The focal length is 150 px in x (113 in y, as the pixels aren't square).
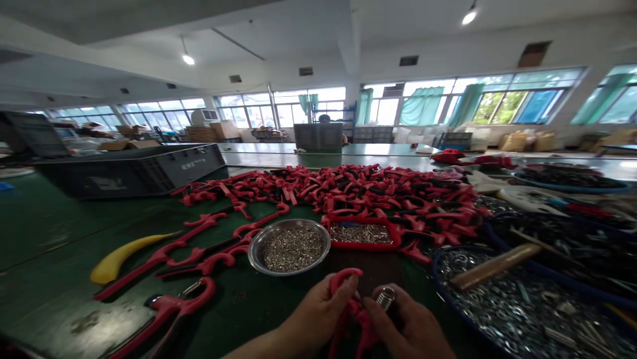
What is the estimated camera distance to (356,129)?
5.291 m

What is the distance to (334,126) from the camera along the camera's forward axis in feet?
6.060

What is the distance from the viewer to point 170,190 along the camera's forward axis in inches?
28.51

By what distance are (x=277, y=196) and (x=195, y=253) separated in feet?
1.094

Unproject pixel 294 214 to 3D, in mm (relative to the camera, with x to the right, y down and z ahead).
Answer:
(-105, 157, 568)

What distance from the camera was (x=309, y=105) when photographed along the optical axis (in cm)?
543.1

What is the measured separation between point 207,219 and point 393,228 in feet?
1.896

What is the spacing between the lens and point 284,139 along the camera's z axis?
19.070ft

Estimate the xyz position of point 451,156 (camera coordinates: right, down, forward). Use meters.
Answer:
(1.037, -0.270, 1.245)

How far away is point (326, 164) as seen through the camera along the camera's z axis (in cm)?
157.2

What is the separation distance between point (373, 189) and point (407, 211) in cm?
14.4

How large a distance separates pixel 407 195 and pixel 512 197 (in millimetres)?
360

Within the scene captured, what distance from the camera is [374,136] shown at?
4872 millimetres

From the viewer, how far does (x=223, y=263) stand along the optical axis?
355mm

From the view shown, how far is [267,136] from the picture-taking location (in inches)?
256.72

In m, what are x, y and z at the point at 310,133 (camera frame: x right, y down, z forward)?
(-0.166, -0.804, 1.960)
